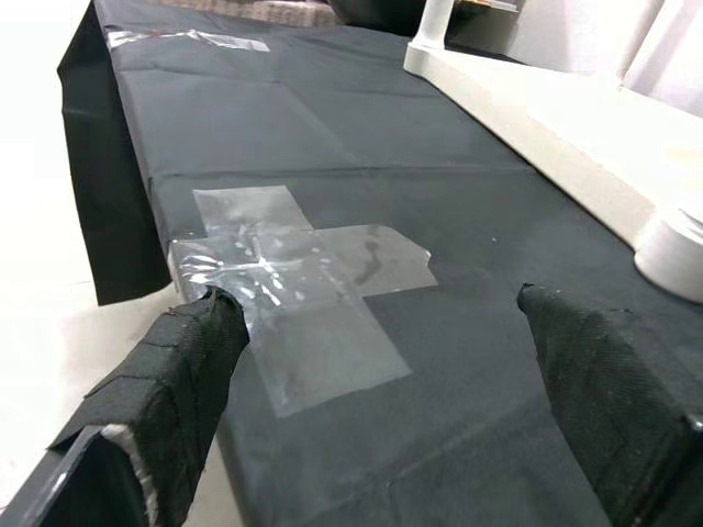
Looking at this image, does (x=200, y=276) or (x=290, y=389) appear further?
(x=200, y=276)

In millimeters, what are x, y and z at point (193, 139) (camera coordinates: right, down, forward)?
(-115, -88, 315)

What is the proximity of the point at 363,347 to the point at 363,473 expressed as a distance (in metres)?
0.054

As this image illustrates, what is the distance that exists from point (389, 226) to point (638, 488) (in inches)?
8.48

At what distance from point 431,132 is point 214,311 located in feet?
1.247

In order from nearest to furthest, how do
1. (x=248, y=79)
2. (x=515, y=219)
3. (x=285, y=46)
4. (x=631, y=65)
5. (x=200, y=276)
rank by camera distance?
1. (x=200, y=276)
2. (x=515, y=219)
3. (x=248, y=79)
4. (x=285, y=46)
5. (x=631, y=65)

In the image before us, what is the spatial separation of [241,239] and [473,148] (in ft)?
0.888

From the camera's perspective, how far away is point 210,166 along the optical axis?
0.947ft

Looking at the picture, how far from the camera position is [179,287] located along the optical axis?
0.203 metres

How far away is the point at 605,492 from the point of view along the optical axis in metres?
0.073

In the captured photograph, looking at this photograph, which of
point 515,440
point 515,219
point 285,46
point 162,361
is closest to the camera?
point 162,361

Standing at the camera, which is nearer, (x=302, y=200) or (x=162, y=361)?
(x=162, y=361)

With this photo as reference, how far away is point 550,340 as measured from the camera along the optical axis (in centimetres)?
9.1

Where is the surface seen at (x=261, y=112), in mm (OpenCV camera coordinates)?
(-80, -129, 378)

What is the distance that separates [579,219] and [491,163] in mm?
95

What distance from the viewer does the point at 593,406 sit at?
7.6 centimetres

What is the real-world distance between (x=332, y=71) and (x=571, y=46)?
59.1 centimetres

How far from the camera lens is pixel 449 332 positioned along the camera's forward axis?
20.5 cm

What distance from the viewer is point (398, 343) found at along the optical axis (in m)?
0.193

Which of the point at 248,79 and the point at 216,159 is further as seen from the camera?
the point at 248,79

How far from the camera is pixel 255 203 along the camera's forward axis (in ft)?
0.864

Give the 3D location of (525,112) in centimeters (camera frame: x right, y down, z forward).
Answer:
(16.2, -14.7, 43.2)

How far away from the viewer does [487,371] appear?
189 mm
